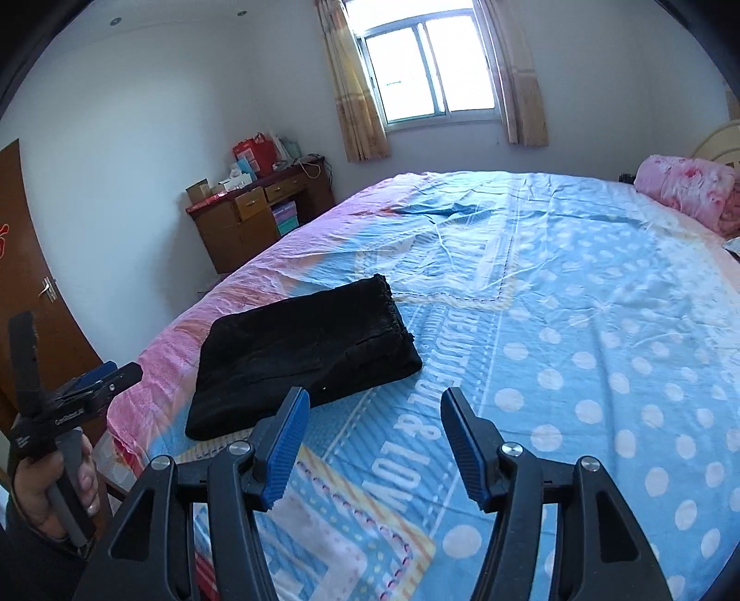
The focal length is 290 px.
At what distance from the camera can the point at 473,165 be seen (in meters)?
1.84

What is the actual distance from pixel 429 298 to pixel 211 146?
8.058ft

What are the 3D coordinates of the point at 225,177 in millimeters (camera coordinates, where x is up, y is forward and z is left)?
(1203, 1984, 1269)

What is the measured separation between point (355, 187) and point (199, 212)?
1358 mm

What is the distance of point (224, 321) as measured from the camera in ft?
1.35

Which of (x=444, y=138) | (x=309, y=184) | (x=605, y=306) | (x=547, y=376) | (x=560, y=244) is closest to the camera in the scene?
(x=547, y=376)

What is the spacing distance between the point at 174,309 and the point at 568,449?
236.0 cm

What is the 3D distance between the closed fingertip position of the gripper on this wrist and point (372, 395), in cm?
17.8

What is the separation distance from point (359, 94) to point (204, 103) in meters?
1.35

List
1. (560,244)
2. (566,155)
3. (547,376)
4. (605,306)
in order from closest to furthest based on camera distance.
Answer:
(547,376), (605,306), (560,244), (566,155)

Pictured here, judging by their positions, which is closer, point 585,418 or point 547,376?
point 585,418

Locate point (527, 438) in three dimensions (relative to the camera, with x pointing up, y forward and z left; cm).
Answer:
(-11.0, 21.3, -14.0)

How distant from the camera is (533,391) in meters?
0.25

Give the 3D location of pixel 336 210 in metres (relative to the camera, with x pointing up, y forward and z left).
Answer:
(0.403, 1.011, 0.135)

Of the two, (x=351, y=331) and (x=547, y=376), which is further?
(x=351, y=331)

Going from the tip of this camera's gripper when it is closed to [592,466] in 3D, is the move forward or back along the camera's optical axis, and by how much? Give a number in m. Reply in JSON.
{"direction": "back", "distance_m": 0.076}

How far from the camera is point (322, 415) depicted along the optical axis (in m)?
0.29

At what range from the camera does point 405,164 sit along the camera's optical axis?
6.785 feet

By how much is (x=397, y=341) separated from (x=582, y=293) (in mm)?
290

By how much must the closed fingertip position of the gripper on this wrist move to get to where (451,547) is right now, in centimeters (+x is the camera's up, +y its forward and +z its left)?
(-13.9, 2.9, -5.9)

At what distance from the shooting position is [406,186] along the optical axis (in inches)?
43.76

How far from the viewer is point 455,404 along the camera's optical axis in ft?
0.32

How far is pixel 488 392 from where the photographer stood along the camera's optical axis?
0.881 feet

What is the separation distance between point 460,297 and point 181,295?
217.2 cm

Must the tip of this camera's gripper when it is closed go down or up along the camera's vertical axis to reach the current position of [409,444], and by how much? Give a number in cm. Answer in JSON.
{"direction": "down", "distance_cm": 7.9}

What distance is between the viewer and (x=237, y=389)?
318 millimetres

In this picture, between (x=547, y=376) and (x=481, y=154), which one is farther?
(x=481, y=154)
